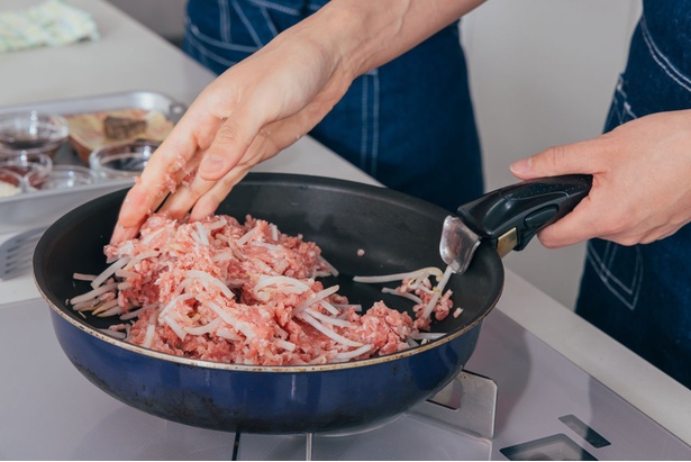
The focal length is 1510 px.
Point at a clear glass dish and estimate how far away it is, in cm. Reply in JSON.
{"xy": [62, 178], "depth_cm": 115.5}
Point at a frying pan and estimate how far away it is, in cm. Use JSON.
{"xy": [281, 389], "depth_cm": 79.2}
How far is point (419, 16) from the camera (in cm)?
109.2
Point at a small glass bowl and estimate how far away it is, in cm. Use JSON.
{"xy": [121, 159], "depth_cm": 116.9}
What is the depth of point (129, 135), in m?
1.225
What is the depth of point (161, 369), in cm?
79.2
